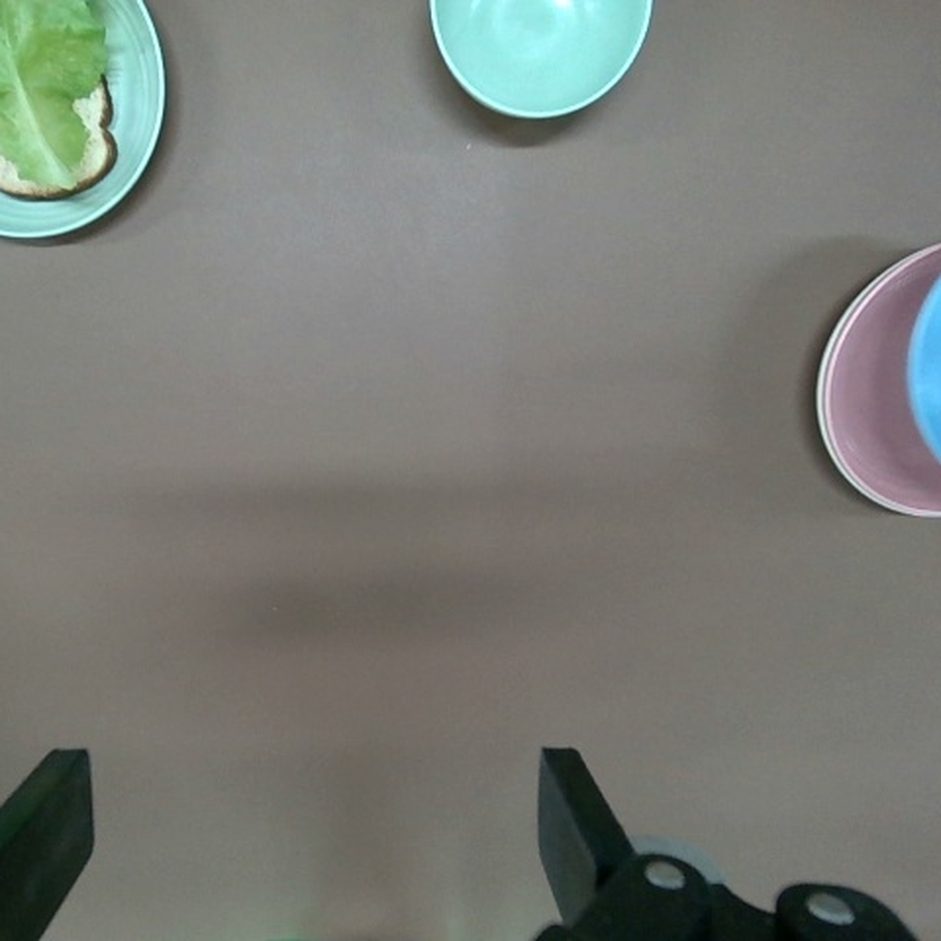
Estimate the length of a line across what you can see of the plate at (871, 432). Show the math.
Real size ≈ 17.5 cm
Opposite edges: (890, 268), (905, 512)
Size in pixels = √((905 - 890)² + (512 - 268)²) = 244 px
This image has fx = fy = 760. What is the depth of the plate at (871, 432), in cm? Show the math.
Distance = focal length · real size / size in pixels = 760 · 17.5 / 244 = 54.5 cm
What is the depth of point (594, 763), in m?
0.61
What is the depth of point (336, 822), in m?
0.63
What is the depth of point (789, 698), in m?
0.60
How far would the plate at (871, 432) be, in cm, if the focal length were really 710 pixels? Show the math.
Distance = focal length · real size / size in pixels = 710 · 17.5 / 244 = 50.9 cm
